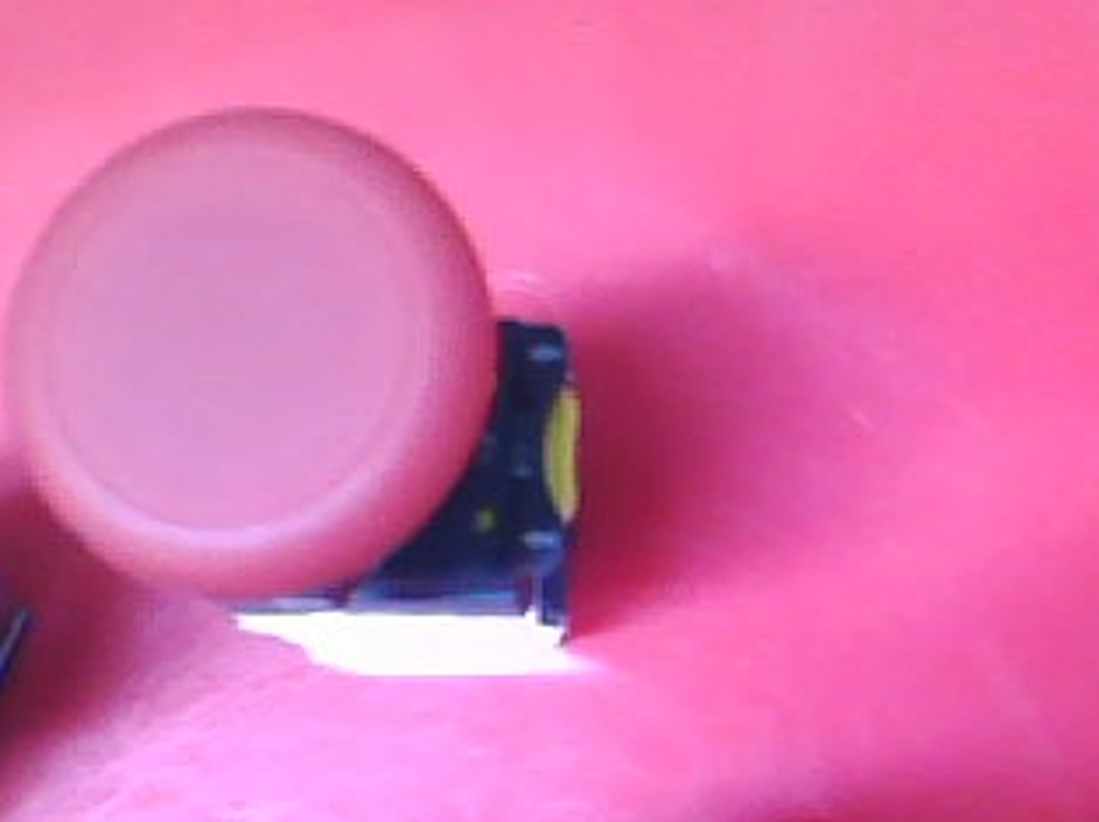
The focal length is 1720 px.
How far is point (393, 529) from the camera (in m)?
0.134
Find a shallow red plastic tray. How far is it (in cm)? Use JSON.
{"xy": [1079, 222], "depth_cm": 20.6}
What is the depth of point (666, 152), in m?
0.214
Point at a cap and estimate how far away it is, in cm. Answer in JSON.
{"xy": [250, 309], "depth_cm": 13.4}
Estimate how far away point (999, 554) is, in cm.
20.0
